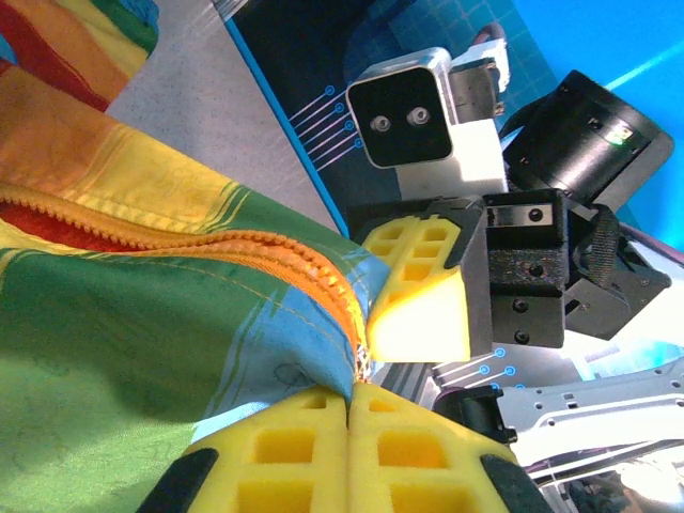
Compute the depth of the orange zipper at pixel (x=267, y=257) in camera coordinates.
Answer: That's 0.101 metres.
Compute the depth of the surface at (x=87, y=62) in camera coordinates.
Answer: That's 0.376 metres.
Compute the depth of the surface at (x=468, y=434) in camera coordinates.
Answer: That's 0.070 metres.
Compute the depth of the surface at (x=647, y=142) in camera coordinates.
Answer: That's 0.216 metres.
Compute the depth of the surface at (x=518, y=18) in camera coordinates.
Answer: That's 0.639 metres.
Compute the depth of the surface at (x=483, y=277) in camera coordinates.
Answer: That's 0.159 metres.
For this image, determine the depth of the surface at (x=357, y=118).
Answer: The depth is 0.191 metres.
